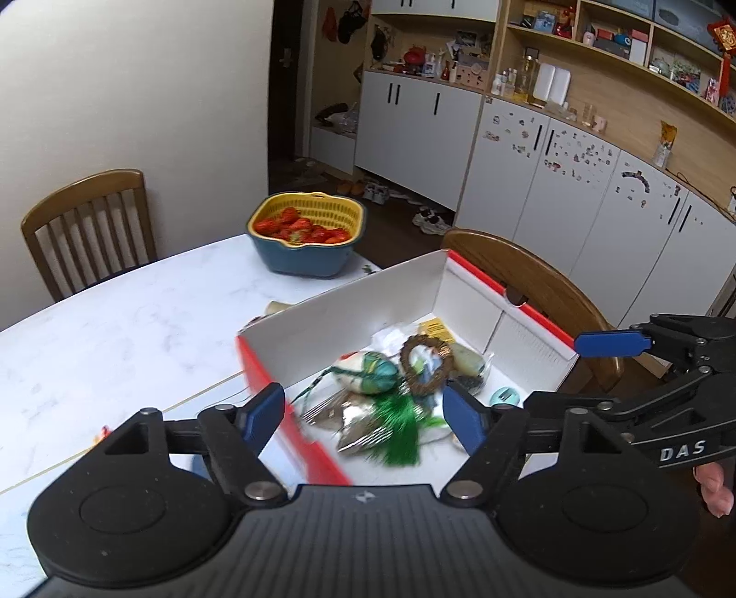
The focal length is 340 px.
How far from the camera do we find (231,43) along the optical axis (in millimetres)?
870

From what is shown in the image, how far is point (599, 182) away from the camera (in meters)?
1.369

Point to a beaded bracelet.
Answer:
[426, 368]

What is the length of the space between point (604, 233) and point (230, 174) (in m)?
1.799

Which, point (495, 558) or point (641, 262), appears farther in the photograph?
point (641, 262)

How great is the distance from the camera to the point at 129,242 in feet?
3.179

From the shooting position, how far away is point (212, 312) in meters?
0.455

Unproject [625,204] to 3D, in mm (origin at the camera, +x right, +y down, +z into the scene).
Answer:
(1305, -512, 1301)

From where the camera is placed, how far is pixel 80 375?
334mm

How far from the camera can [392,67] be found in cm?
211.0

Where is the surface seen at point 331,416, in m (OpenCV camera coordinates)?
(-0.033, 0.110, 0.333)

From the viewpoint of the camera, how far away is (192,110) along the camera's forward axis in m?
0.943

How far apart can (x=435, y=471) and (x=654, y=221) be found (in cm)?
172.4

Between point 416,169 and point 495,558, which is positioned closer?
point 495,558

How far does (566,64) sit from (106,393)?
2.427m

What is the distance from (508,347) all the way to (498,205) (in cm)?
173.4

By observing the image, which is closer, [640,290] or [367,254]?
[640,290]

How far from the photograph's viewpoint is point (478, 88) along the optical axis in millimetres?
1755
